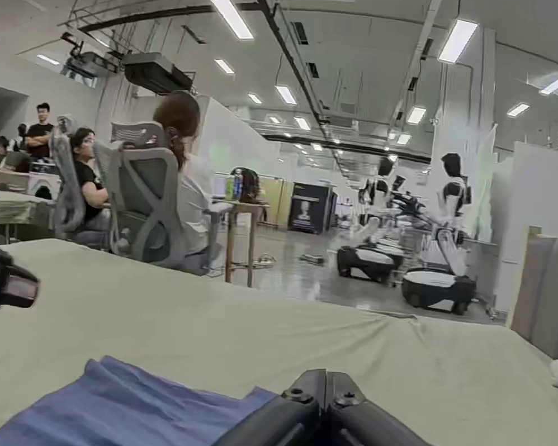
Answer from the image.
* **the spot at (143,283) distance from lens:** 0.97 meters
* **dist the spot at (537,42) to the spot at (70,80):** 10.10 meters
* **proximity winner the spot at (70,80) vs the spot at (94,431):** the spot at (94,431)
* **the spot at (537,42) distance to camera:** 4.32 meters
* **estimated depth of the spot at (395,66):** 6.59 meters
* **the spot at (135,104) depth from viewpoint:** 7.15 meters
